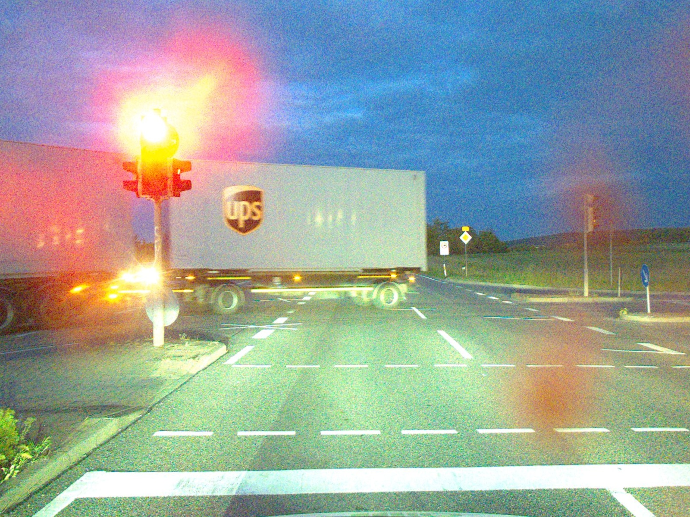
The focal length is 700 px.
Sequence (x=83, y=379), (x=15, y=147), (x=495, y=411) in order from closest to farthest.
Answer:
(x=495, y=411) → (x=83, y=379) → (x=15, y=147)

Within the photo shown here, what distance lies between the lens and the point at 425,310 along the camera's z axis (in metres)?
20.0

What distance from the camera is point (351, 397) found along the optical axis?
7.62m

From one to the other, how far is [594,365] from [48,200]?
12.1 meters

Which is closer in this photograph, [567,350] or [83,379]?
[83,379]

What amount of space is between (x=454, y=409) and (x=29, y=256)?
1169 cm

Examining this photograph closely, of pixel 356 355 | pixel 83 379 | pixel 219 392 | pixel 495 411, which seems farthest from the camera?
pixel 356 355

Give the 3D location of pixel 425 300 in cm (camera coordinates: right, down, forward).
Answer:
(292, 143, 2505)

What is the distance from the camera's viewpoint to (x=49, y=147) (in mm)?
15914

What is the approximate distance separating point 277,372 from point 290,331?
17.7 feet

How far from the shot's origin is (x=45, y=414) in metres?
6.51

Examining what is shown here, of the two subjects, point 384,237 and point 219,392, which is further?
point 384,237

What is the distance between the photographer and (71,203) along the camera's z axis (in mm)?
16271

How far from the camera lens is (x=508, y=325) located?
15.8 metres

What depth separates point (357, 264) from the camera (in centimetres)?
2003

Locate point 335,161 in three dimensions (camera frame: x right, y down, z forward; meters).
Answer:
(-0.25, -2.62, 19.71)

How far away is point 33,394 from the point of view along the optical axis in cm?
787

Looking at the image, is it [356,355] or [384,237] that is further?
[384,237]

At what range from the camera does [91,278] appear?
17.4 metres

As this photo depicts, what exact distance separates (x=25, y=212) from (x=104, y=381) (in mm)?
8199

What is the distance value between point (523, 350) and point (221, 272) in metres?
9.77

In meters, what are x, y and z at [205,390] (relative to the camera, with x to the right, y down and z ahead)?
(-1.60, 1.44, 8.05)

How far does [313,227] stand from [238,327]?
16.6 feet
